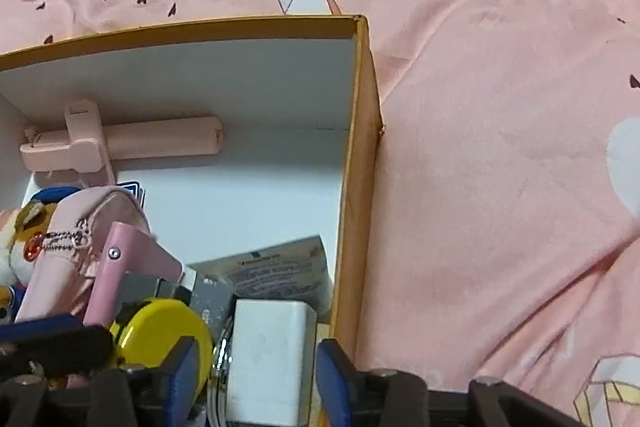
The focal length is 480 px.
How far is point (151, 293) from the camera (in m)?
0.232
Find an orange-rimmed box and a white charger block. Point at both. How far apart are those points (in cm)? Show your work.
Orange-rimmed box: at (290, 87), depth ≈ 29.0 cm
White charger block: at (273, 335), depth ≈ 20.4 cm
Difference in the image plane ≈ 13.6 cm
Depth difference = 29.0 − 20.4 = 8.6 cm
Distance = √(difference in the image plane² + depth difference²) = √(13.6² + 8.6²) = 16.1 cm
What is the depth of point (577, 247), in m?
0.219
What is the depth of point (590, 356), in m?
0.180
